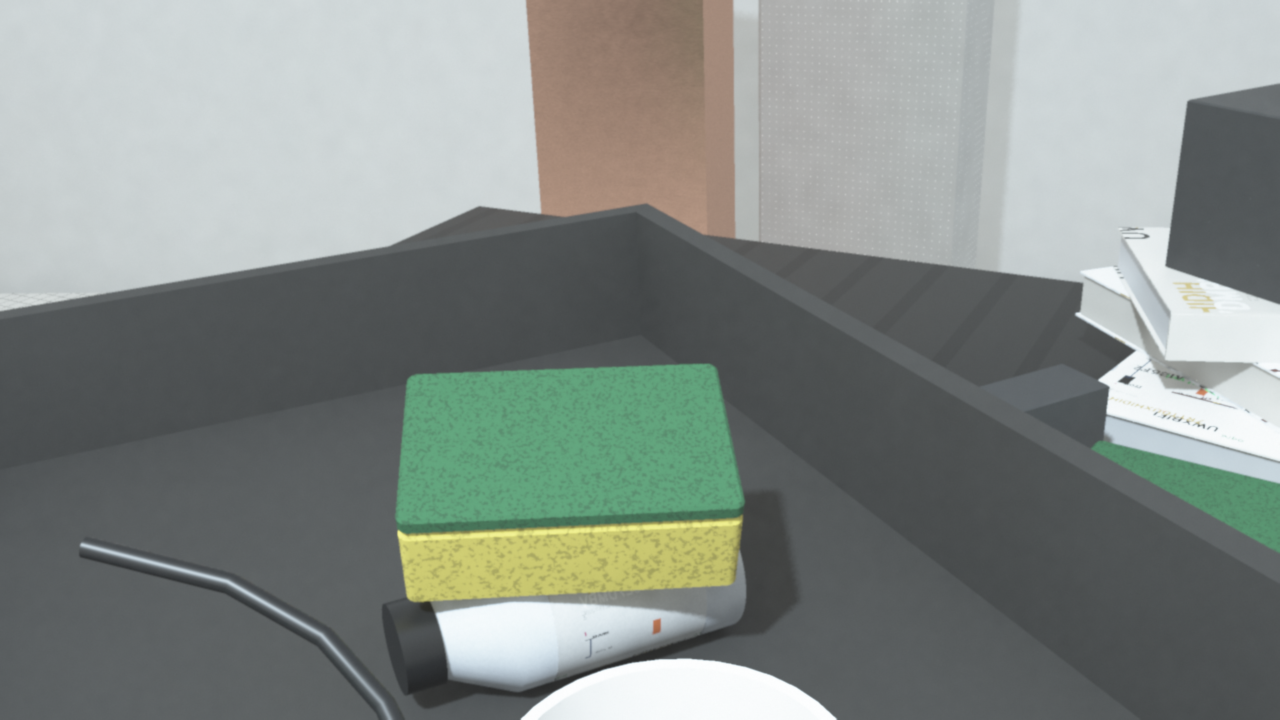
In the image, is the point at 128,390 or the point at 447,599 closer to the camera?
the point at 447,599

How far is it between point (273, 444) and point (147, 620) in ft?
0.469

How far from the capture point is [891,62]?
1.810 metres

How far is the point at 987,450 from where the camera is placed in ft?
1.423

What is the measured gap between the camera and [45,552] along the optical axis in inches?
20.03

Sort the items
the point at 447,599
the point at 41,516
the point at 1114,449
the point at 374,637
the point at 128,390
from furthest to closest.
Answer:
the point at 128,390 > the point at 41,516 > the point at 1114,449 > the point at 374,637 > the point at 447,599

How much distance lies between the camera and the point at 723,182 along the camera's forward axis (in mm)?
1652

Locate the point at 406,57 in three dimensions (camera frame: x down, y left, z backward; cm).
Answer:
(-65.9, 50.8, -270.4)

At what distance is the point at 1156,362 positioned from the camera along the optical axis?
0.591m

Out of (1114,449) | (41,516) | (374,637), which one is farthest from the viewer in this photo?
(41,516)

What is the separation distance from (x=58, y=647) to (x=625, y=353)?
0.325 metres

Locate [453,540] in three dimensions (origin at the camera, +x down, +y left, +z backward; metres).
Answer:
(0.053, 0.055, -0.366)

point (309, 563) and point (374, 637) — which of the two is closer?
point (374, 637)

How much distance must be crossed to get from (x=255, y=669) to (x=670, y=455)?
16.9 cm

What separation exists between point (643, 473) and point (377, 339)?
295 mm

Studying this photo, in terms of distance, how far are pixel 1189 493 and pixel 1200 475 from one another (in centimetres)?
1.6

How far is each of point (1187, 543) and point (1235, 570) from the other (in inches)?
0.66

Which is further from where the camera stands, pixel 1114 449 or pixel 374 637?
pixel 1114 449

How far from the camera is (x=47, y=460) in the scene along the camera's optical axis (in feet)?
1.922

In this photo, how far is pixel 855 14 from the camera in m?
1.810

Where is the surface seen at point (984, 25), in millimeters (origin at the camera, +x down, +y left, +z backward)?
(-492, -506, -1826)

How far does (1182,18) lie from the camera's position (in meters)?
2.550

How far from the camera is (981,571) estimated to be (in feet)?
1.480
